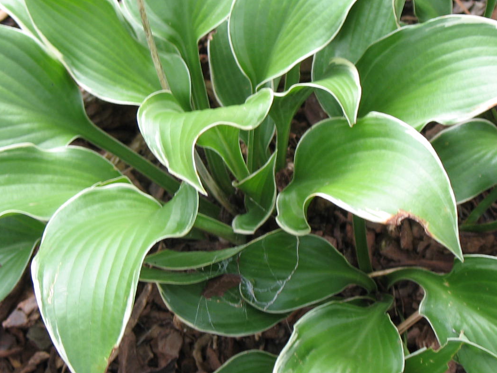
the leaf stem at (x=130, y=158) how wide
9 mm, roughly.
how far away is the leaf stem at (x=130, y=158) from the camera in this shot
Roughly 491 mm.
